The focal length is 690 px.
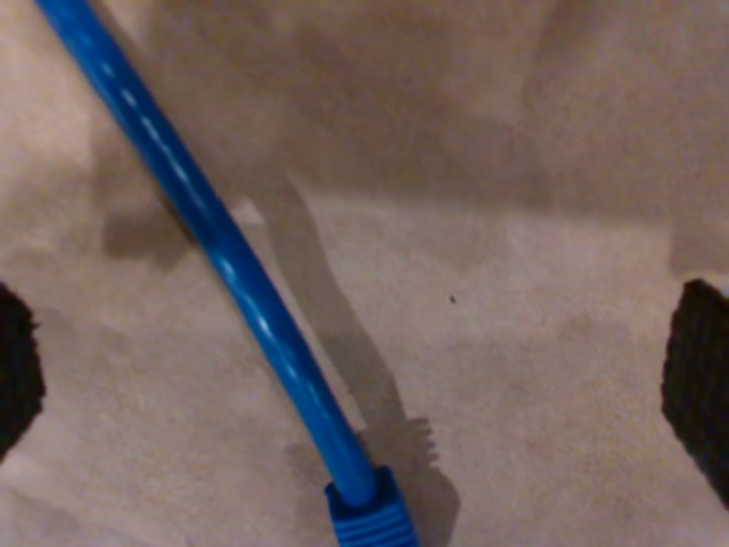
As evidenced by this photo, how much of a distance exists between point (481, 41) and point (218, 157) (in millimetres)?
41

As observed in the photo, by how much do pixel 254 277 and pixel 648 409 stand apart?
2.72 inches

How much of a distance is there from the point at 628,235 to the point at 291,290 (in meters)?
0.053

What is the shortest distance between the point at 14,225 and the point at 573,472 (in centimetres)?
10.0

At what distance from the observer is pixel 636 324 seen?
11.1 cm

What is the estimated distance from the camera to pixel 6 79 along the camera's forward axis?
99mm

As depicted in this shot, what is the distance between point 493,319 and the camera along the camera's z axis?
111mm

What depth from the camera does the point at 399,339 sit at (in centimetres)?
11.3

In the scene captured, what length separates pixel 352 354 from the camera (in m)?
0.115

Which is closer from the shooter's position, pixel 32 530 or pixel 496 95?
pixel 496 95

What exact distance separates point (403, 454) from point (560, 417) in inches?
1.09

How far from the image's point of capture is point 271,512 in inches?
4.81

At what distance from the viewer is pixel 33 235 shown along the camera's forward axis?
4.22 inches

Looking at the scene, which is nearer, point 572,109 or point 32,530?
point 572,109

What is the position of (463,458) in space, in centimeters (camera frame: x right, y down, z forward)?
(1.6, 3.3, 12.1)

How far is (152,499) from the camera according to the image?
123 mm

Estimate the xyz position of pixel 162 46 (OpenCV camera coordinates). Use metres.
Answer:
(-0.030, -0.032, 0.098)

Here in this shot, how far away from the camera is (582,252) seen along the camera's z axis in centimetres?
10.7

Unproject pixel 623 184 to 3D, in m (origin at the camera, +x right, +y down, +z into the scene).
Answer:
(0.037, -0.013, 0.103)

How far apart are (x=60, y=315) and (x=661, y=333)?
96 millimetres

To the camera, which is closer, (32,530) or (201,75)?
(201,75)
